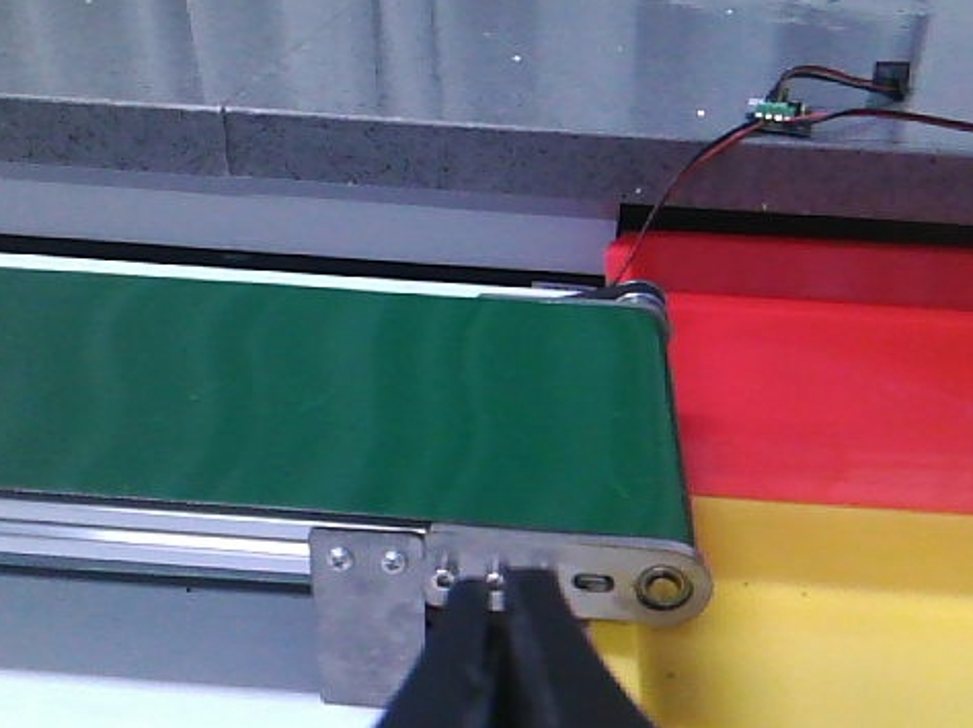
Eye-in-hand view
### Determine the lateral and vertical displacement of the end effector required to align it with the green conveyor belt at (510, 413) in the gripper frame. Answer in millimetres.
1 mm right, 61 mm down.

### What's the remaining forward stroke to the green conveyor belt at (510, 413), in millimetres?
221 mm forward.

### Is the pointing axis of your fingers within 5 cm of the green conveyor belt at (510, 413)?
Nope.

